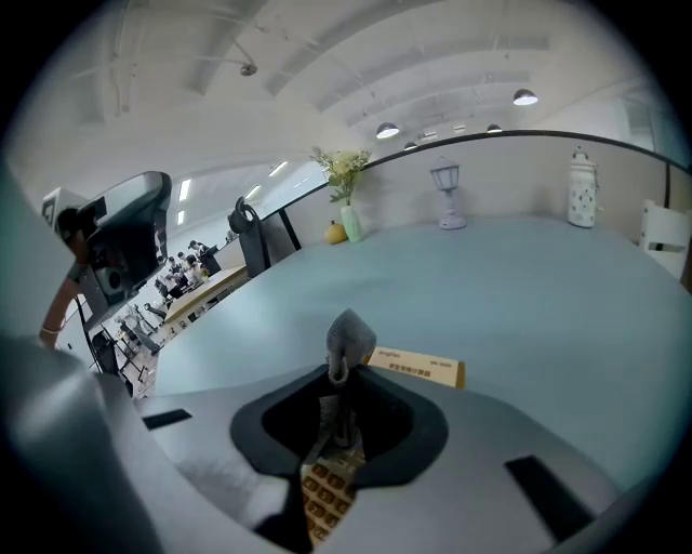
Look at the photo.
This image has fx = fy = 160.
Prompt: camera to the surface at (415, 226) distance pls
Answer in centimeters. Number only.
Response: 50.0

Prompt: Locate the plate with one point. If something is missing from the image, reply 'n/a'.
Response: n/a

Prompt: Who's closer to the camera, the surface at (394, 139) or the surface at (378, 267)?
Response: surface at (378, 267)

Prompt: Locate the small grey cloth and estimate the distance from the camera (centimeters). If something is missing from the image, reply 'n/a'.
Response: (348, 339), 10.2 cm

